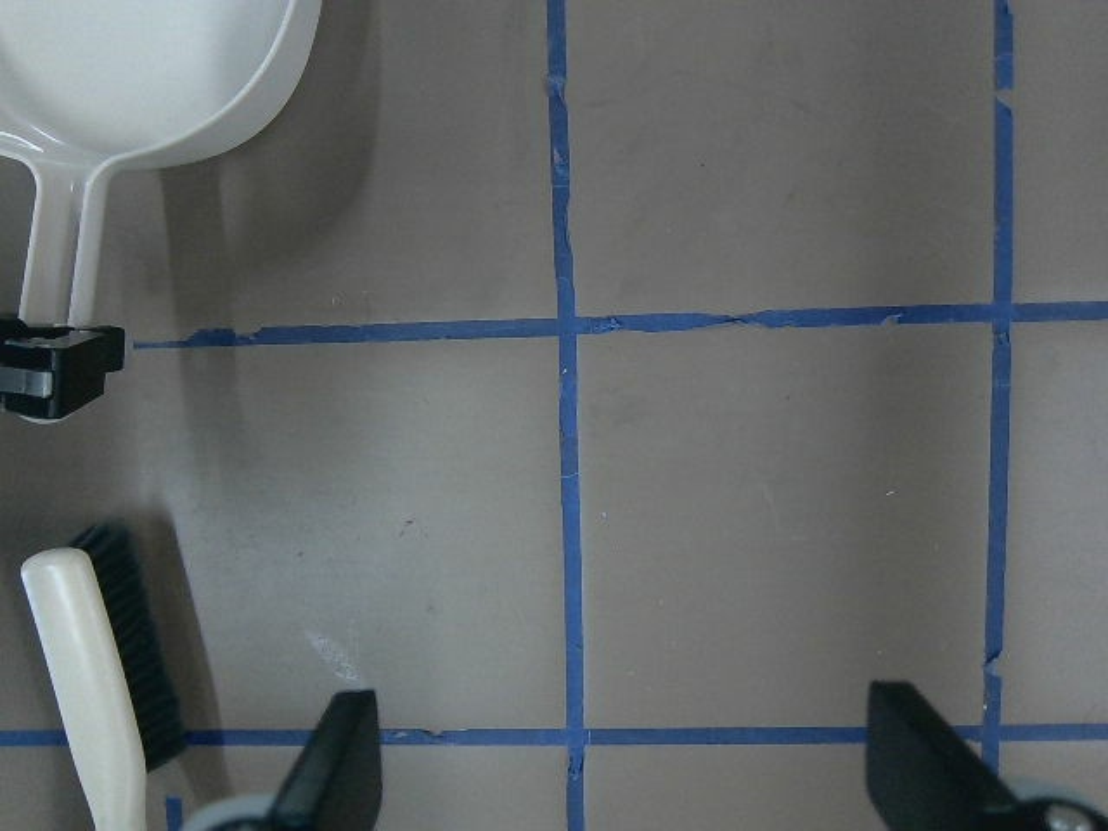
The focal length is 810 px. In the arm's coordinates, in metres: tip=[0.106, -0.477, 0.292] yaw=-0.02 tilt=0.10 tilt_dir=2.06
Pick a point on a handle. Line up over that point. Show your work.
Handle: at (59, 579)
Spot straight below the gripper: (606, 504)
Offset right in the image ≈ -0.286 m
Offset up in the image ≈ -0.029 m
Image right, in the arm's axes = (cos(yaw), sin(yaw)) = (cos(-0.02), sin(-0.02)) = (1.000, -0.020)
Image up, in the arm's axes = (-sin(yaw), cos(yaw)) = (0.020, 1.000)
Move = offset right · image right + offset up · image up = -0.286 · (1.000, -0.020) + (-0.029) · (0.020, 1.000) = (-0.287, -0.023) m
Target = tip + move = (0.106, -0.477) + (-0.287, -0.023) = (-0.181, -0.500) m
Distance to move = √((-0.287)² + (-0.023)²) = 0.288 m
Lined up to begin with (within 0.02 m)? 0.288 ≥ 0.02, so no
